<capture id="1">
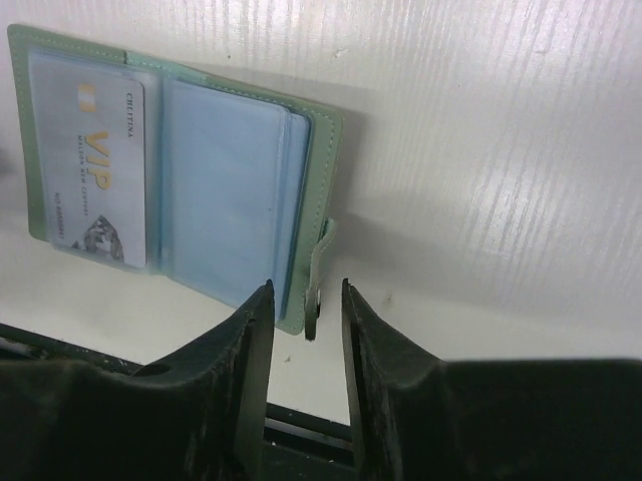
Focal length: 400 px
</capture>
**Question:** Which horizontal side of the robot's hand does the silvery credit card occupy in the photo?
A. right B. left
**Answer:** B.

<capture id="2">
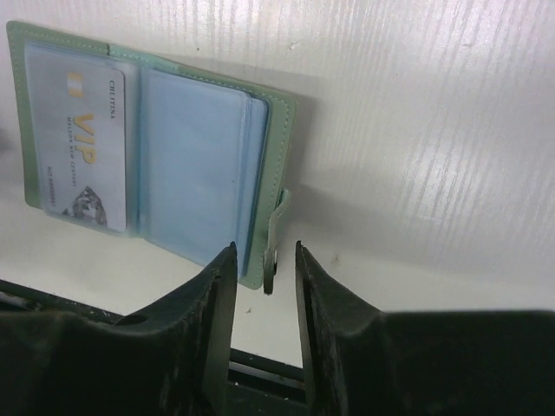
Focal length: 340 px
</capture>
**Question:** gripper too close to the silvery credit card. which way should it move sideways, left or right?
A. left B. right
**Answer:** B.

